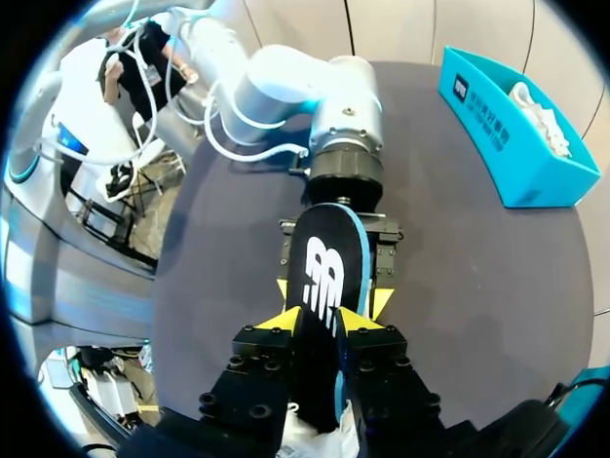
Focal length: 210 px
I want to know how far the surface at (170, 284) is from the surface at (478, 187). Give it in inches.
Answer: around 22.2 inches
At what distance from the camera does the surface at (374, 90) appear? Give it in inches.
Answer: around 9.3 inches
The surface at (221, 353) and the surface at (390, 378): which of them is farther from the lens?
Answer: the surface at (221, 353)
